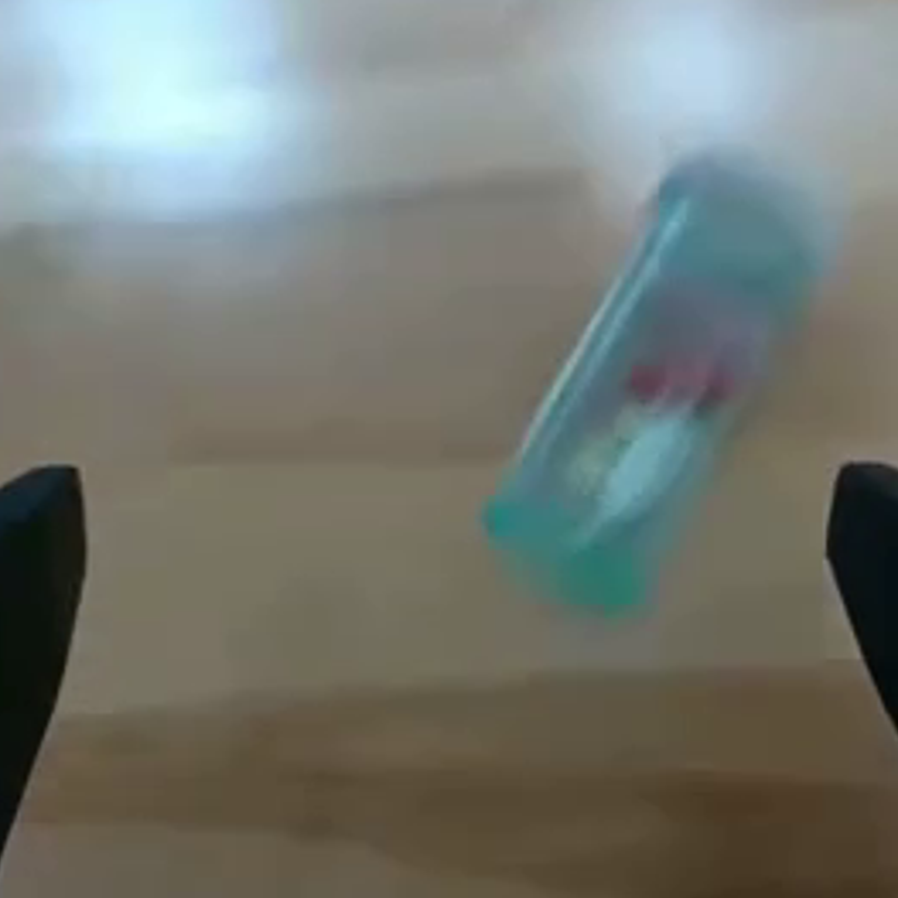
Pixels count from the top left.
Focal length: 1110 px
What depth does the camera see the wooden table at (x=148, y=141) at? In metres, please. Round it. approximately 0.23 m
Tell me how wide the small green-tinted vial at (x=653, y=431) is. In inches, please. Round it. approximately 1 in
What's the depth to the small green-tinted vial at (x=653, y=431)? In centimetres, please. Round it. approximately 15 cm
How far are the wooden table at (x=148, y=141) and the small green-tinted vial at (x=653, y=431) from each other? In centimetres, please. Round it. approximately 13 cm
